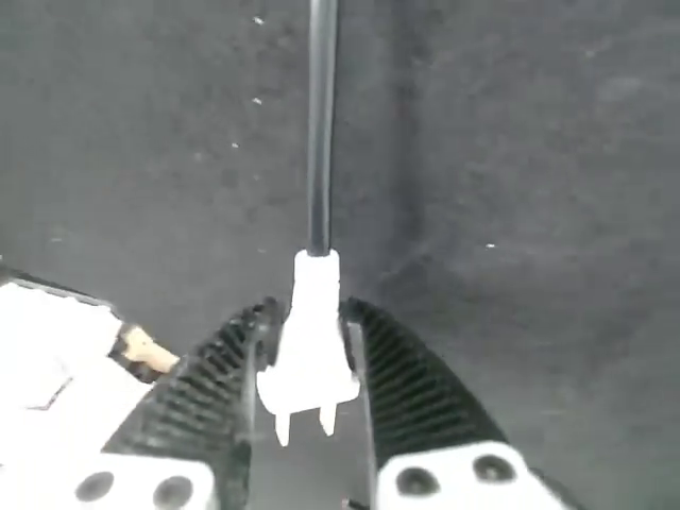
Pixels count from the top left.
I want to know how far the white plastic two-prong plug at (309, 362) is from the camera.
Answer: ~12.1 centimeters.
Quick one: the spot at (205, 394) nearer the lens than the spot at (222, 39)?
Answer: Yes.
Tell me whether the spot at (257, 243) is closer to the camera than the spot at (503, 199).
Answer: No.
Can you tell how far the spot at (538, 341) is from the camera?
Answer: ~14.8 centimeters.
